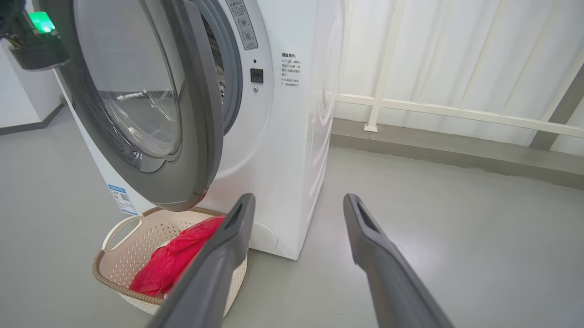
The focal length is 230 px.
1. What distance is the white rail @ <456, 111> from the camera at? No need to be exact.
about 1.01 m
2. Find the distance between the point at <354, 39> and the camera. No need to be exact.
about 1.04 m
3. Report the depth value at the cream basket @ <97, 269>. No need to be exact.
about 0.42 m
4. what depth is the small blue label @ <121, 200> at
No need to be exact.
about 0.66 m
5. So which is further, the point at <455, 276> or the white washing machine @ <283, 160>?
the point at <455, 276>
6. Checking: how far is the point at <535, 191> from my camera right now? No need to be exact.
about 0.90 m
7. For this image, determine the depth of the point at <406, 87>. No need to be exact.
about 1.09 m
